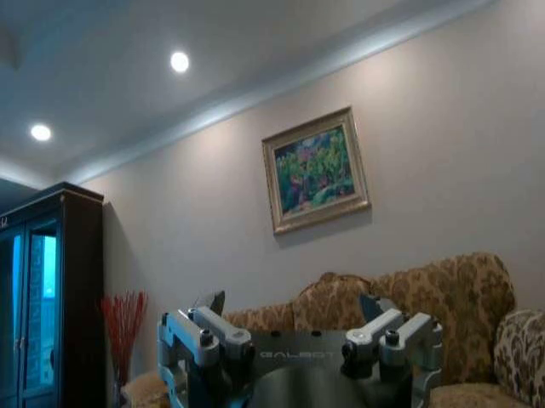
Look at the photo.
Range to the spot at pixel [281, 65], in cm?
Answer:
241.0 cm
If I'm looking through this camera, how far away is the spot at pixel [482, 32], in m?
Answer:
2.026 m
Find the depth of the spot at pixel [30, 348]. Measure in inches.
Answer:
92.1 in
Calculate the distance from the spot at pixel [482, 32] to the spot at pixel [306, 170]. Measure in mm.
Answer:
1499 mm
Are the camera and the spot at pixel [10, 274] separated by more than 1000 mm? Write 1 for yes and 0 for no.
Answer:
1
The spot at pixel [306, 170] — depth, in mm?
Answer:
2251 mm
